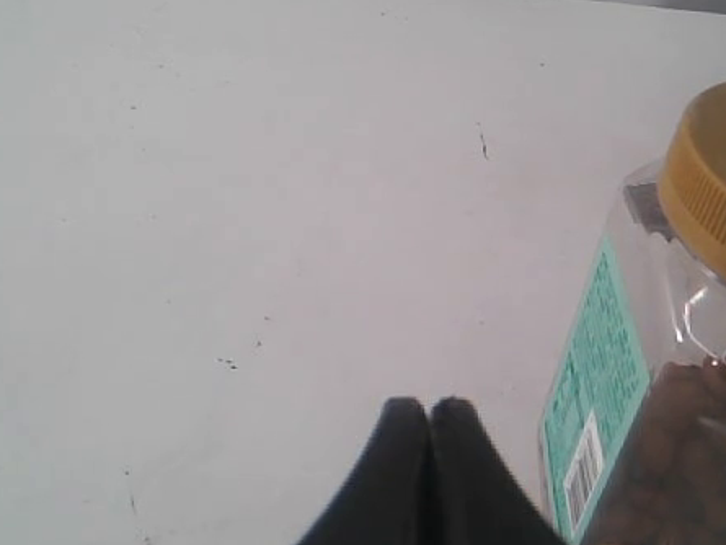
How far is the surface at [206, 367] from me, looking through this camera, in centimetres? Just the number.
33

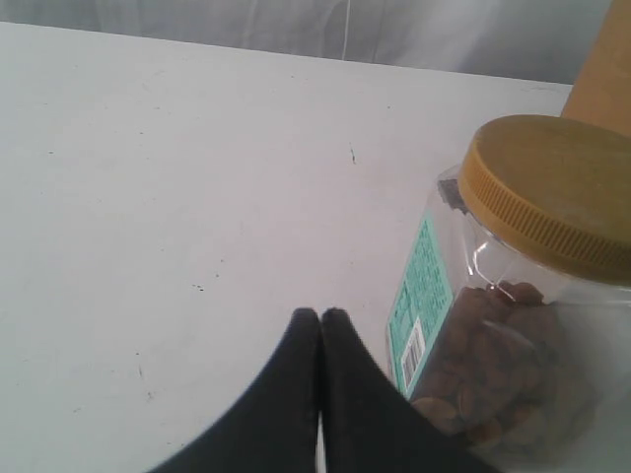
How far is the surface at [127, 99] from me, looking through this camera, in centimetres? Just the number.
52

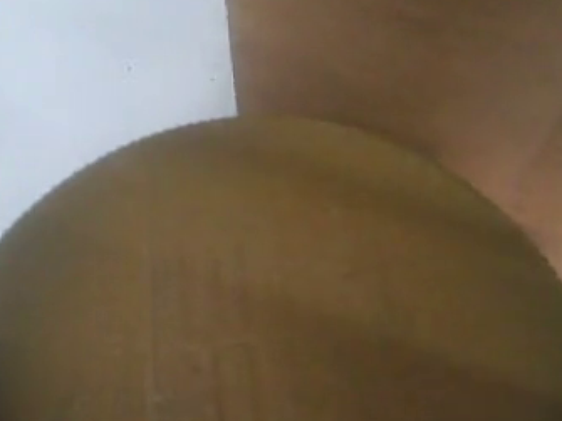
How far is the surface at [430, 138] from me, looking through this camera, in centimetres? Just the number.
17

